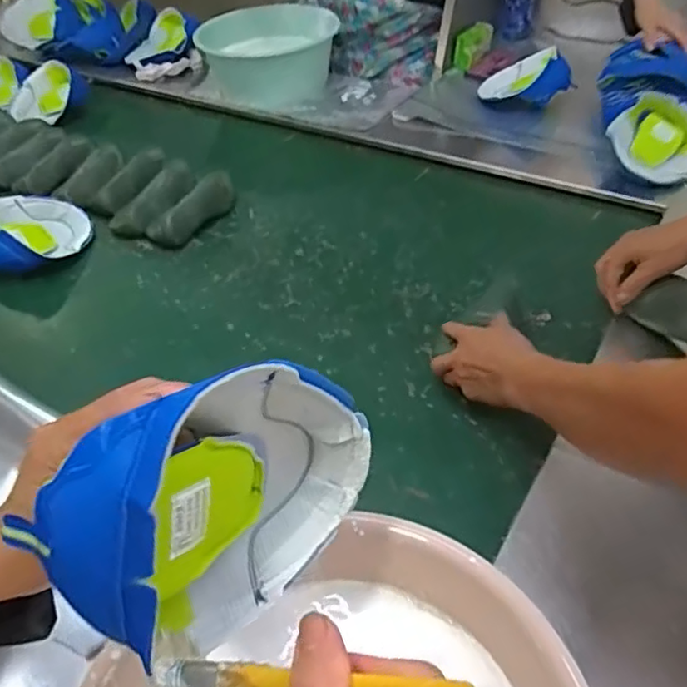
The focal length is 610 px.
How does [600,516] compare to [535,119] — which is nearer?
[600,516]

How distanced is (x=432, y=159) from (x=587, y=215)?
0.320 meters

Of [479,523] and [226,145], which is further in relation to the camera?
[226,145]

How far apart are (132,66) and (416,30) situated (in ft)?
2.336

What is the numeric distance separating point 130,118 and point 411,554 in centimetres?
133.1

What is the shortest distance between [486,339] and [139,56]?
4.474 feet

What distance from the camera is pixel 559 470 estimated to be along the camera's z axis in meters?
0.621

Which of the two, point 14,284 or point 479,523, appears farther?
point 14,284

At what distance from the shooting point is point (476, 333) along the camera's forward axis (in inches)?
26.61

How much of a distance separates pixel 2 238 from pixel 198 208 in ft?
0.960

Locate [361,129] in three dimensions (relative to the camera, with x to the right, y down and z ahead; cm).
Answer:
(3.6, -43.6, 124.7)

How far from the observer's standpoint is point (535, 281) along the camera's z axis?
0.927m

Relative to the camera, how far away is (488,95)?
125.1cm

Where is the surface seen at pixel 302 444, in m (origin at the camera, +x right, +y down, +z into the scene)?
(-0.024, 0.059, 0.356)

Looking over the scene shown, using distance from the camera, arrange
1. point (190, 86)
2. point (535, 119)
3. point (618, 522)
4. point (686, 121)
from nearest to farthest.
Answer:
1. point (618, 522)
2. point (686, 121)
3. point (535, 119)
4. point (190, 86)

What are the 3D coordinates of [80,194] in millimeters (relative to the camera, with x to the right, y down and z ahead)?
(-475, -270, 1105)

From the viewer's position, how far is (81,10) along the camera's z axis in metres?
1.659

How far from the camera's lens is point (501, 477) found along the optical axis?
64.7cm

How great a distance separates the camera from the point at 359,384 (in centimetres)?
75.7

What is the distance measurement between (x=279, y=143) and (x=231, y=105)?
0.173 m

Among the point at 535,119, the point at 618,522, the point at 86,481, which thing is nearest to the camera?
the point at 86,481

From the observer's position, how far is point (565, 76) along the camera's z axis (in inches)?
46.58

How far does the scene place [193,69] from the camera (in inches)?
60.06
